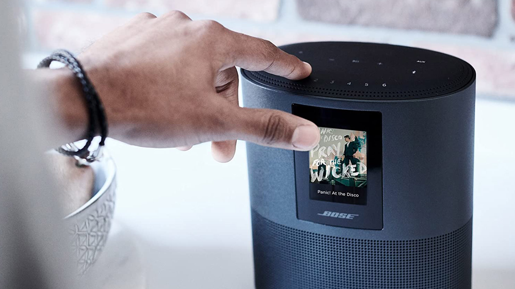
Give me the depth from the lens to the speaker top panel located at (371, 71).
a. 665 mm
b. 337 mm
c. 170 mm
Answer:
a. 665 mm
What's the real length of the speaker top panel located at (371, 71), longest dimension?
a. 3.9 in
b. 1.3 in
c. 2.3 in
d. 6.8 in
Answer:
d. 6.8 in
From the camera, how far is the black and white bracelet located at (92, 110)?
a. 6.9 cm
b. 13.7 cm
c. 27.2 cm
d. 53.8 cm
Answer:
d. 53.8 cm
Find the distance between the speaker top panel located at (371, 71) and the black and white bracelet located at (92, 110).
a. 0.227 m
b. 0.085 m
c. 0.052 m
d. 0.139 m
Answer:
a. 0.227 m
